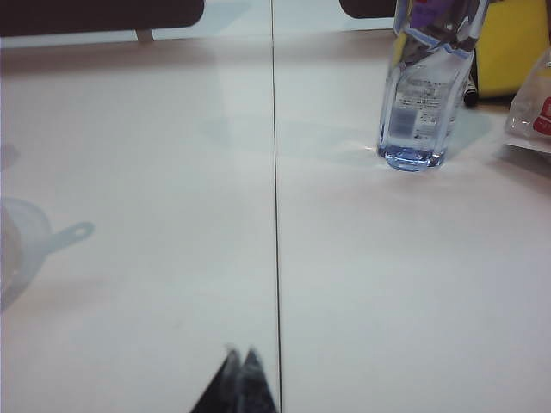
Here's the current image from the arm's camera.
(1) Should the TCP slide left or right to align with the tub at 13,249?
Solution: Left
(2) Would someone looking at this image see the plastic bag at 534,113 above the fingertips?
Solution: Yes
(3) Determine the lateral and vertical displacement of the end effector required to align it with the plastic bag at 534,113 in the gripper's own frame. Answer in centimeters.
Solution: 22.0 cm right, 2.7 cm down
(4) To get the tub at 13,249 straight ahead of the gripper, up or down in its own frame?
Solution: Down
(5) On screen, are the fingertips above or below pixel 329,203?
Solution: Below
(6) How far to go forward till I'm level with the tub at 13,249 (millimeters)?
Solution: Approximately 161 mm
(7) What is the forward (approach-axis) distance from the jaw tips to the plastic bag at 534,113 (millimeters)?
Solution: Approximately 270 mm
